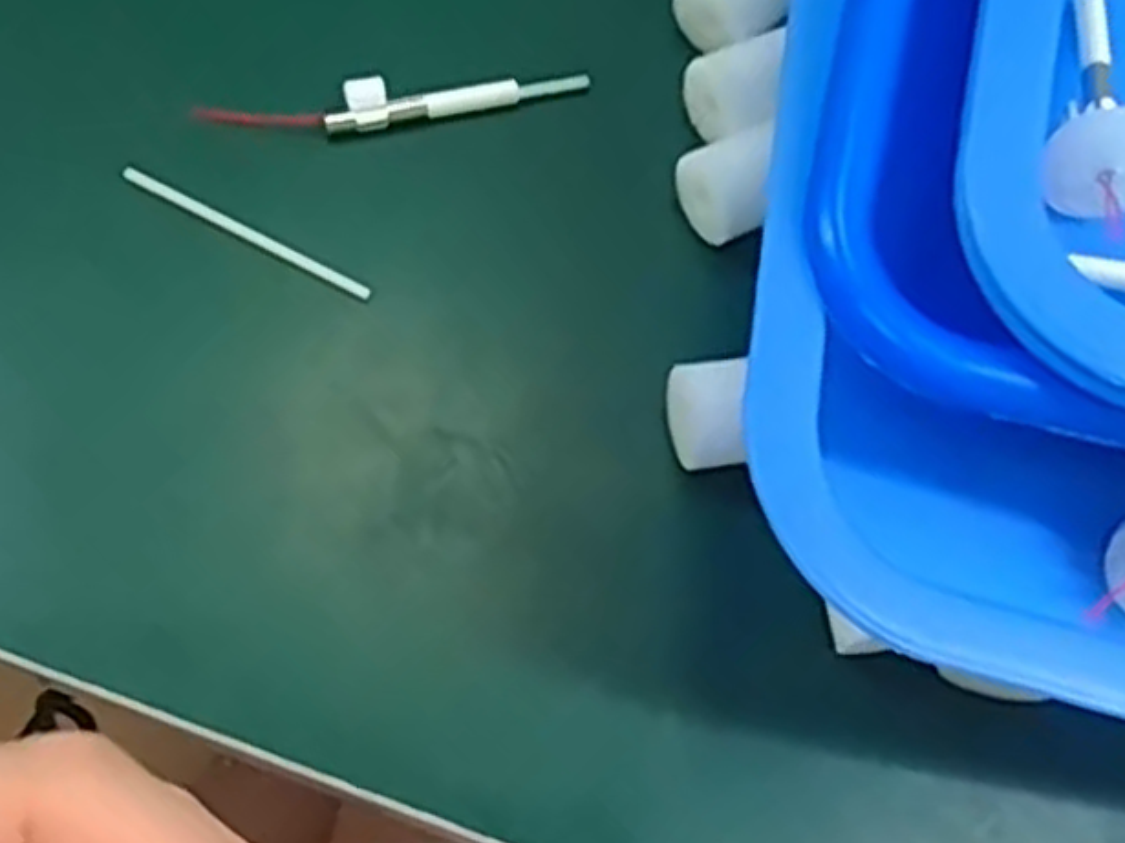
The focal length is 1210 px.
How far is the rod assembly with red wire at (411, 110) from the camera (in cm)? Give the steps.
Edge pixels: (244, 128), (583, 73)
Actual span ≈ 7.7 cm
Apparent span = sqrt((583 - 244)^2 + (128 - 73)^2) = 343 px
Depth = focal length * actual span / apparent span = 1210 * 7.7 / 343 = 27.2 cm
